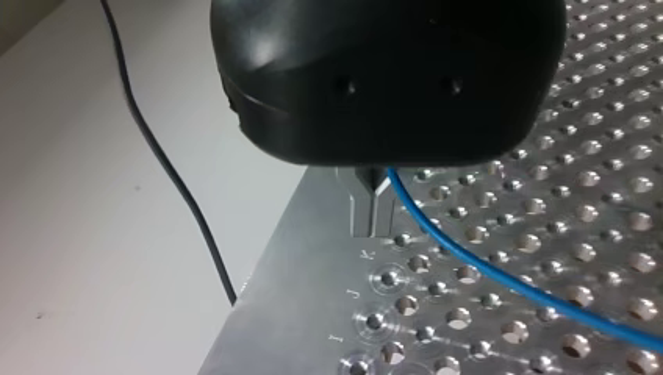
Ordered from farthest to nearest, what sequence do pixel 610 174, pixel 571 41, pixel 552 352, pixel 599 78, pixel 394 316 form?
1. pixel 571 41
2. pixel 599 78
3. pixel 610 174
4. pixel 394 316
5. pixel 552 352

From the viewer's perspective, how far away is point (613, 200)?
201 millimetres

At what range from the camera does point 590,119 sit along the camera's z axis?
23.5 cm

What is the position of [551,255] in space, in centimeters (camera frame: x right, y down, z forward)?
(8.6, 2.1, 19.0)

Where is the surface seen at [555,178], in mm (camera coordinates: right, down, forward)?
(98, -11, 214)

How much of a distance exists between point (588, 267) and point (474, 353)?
5.7 centimetres

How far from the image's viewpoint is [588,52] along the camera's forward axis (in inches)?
10.39

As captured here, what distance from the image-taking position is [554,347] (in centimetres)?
16.8

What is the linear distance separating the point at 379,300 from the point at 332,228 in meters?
0.044

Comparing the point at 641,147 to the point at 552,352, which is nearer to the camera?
the point at 552,352

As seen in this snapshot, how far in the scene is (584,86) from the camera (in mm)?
248

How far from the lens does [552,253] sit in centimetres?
19.1

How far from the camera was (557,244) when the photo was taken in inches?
7.59

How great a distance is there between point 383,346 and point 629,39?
221 millimetres

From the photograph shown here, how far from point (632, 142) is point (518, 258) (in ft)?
0.273

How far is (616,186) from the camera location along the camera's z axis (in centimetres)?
20.4

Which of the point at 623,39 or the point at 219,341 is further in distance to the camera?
the point at 623,39

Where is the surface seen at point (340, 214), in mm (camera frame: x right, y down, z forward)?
(2, 6, 227)

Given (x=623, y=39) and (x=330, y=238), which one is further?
(x=623, y=39)

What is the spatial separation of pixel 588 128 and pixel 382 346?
145 millimetres

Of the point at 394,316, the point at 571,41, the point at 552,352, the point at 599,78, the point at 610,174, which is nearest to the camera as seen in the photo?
the point at 552,352

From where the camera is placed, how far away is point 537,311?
0.178 m

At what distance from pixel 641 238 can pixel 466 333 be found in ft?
0.262
